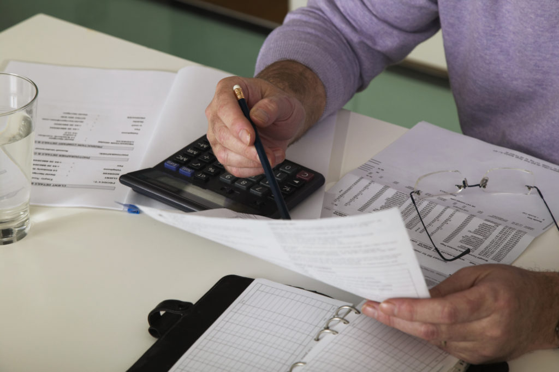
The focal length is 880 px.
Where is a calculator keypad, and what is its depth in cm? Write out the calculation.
Location: (236, 187)
Endpoints: (160, 163), (311, 191)
Apparent size = sqrt((311 - 160)^2 + (191 - 163)^2) = 154 px
Actual size ≈ 17.3 cm
Depth = focal length * actual size / apparent size = 880 * 17.3 / 154 = 98.9 cm
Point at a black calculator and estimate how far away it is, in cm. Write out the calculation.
Location: (219, 185)
Endpoints: (120, 177), (323, 183)
Apparent size = sqrt((323 - 120)^2 + (183 - 177)^2) = 203 px
Actual size ≈ 22.5 cm
Depth = focal length * actual size / apparent size = 880 * 22.5 / 203 = 97.5 cm
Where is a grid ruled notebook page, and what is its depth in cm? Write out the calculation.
Location: (375, 351)
Endpoints: (306, 355), (458, 360)
Apparent size = sqrt((458 - 306)^2 + (360 - 355)^2) = 152 px
Actual size ≈ 13.7 cm
Depth = focal length * actual size / apparent size = 880 * 13.7 / 152 = 79.3 cm
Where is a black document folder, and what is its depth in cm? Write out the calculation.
Location: (281, 334)
Endpoints: (150, 325), (505, 365)
Apparent size = sqrt((505 - 150)^2 + (365 - 325)^2) = 357 px
Actual size ≈ 32.6 cm
Depth = focal length * actual size / apparent size = 880 * 32.6 / 357 = 80.4 cm
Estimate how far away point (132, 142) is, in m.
1.080
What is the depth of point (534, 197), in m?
1.023
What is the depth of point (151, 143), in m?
1.065
